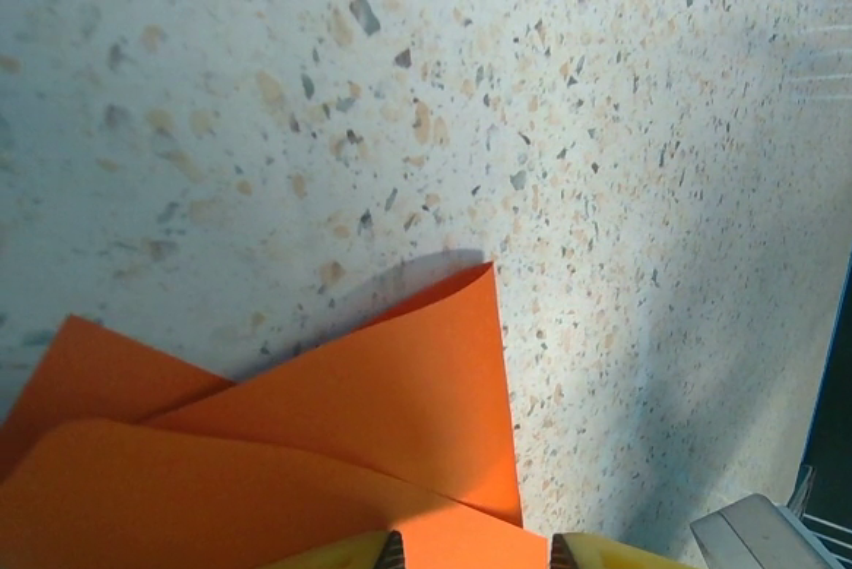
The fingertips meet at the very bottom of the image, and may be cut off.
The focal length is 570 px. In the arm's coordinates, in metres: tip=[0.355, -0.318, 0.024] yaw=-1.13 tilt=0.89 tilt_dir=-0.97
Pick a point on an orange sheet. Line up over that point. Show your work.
Orange sheet: at (122, 518)
Where the gripper would land: (417, 526)
Gap right in the image ≈ -0.044 m
Gap up in the image ≈ 0.025 m
Image right, in the arm's axes = (cos(yaw), sin(yaw)) = (cos(-1.13), sin(-1.13)) = (0.427, -0.904)
Image up, in the arm's axes = (-sin(yaw), cos(yaw)) = (0.904, 0.427)
Move = gap right × image right + gap up × image up = -0.044 × (0.427, -0.904) + 0.025 × (0.904, 0.427) = (0.004, 0.050) m
New position = tip + move = (0.355, -0.318) + (0.004, 0.050) = (0.359, -0.268) m
Length of the move = √(0.004² + 0.050²) = 0.050 m
Lined up already (within 0.02 m)? 0.050 ≥ 0.02, so no
